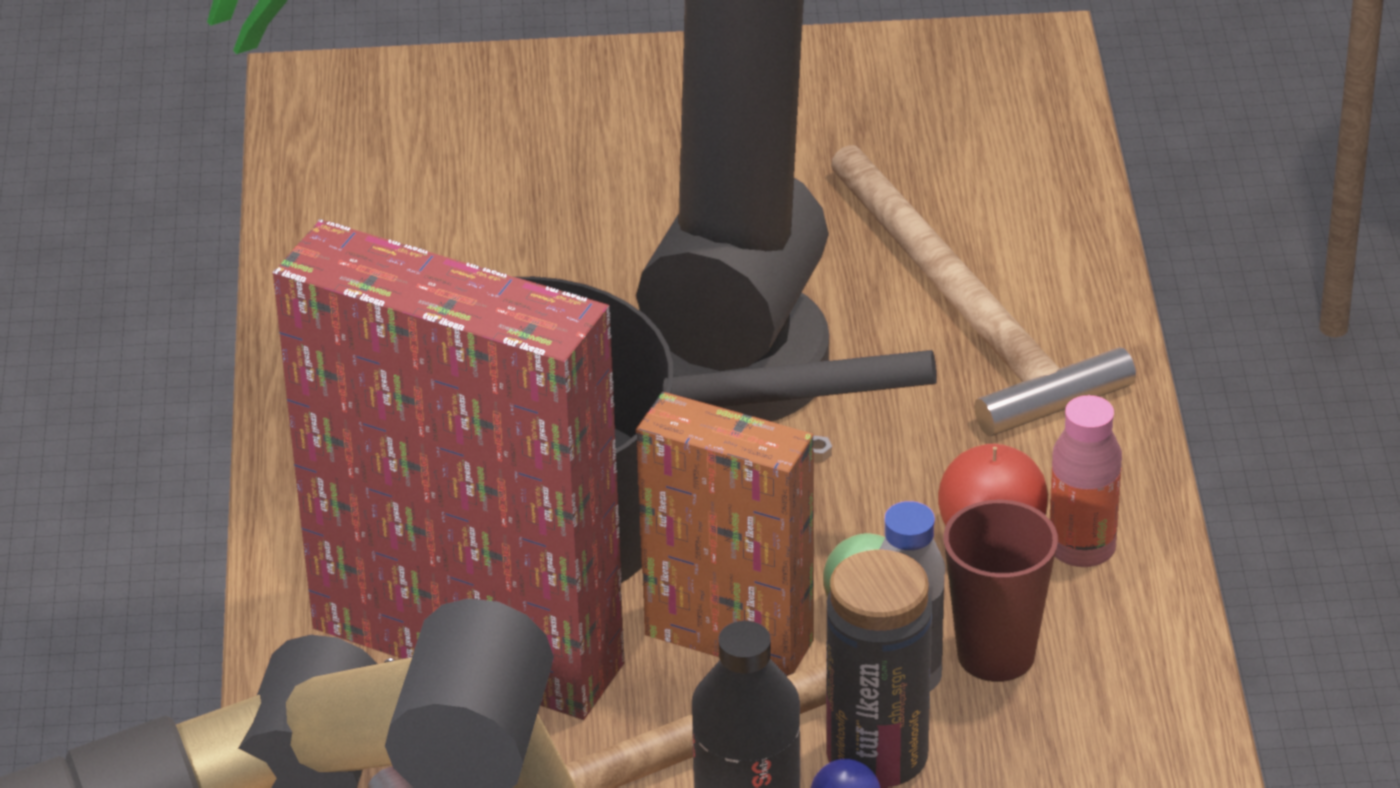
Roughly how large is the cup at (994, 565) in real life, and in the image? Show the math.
True span ≈ 11.3 cm
Edges: (974, 676), (1007, 500)
Span in the image = √((1007 − 974)² + (676 − 500)²) = 179 px
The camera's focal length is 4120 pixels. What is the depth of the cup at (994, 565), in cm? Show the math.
Distance from the camera = focal length × true span / span in the image = 4120 × 11.3 / 179 = 260.1 cm
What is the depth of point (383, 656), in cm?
259.4
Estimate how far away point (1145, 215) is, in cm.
413.2
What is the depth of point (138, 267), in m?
4.10
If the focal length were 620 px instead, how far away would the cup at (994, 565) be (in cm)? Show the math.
Distance from the camera = focal length × true span / span in the image = 620 × 11.3 / 179 = 39.1 cm
